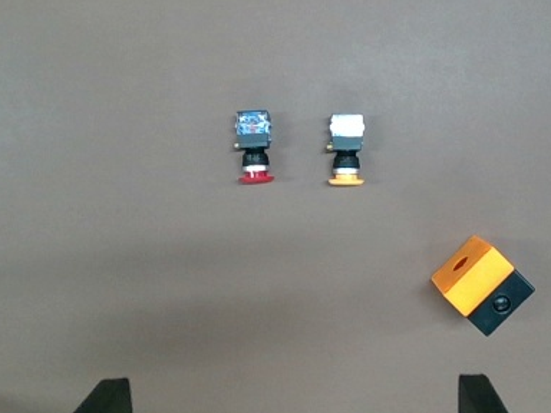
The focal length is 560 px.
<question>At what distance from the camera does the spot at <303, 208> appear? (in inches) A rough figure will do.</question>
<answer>Its depth is about 25 inches.</answer>
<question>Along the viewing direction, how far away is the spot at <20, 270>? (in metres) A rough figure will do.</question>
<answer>Around 0.67 metres.</answer>
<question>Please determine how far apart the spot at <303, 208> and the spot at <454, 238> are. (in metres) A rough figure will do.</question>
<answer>Close to 0.18 metres.</answer>
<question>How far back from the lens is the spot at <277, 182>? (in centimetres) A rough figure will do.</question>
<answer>63 centimetres.</answer>
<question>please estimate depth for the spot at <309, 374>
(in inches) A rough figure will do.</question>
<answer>Around 26 inches.</answer>
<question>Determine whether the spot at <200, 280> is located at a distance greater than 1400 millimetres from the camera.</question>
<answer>Nope</answer>
